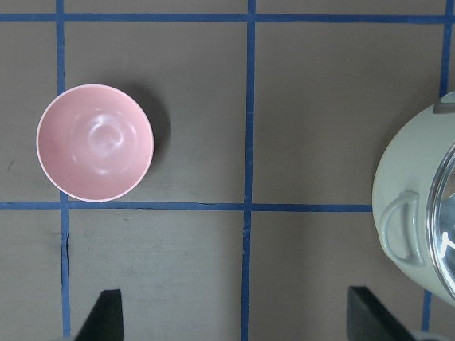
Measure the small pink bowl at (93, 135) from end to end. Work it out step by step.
Actual size ≈ 13.3 cm
Opposite edges: (94, 84), (94, 201)
Size in the image = 201 − 84 = 117 px
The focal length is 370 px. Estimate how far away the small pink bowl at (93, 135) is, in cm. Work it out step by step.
Depth = focal length × actual size / size in the image = 370 × 13.3 / 117 = 42.1 cm
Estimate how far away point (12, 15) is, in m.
0.466
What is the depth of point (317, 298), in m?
0.489
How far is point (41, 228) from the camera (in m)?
0.490
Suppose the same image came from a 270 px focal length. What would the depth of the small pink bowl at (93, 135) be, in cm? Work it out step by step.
Depth = focal length × actual size / size in the image = 270 × 13.3 / 117 = 30.7 cm
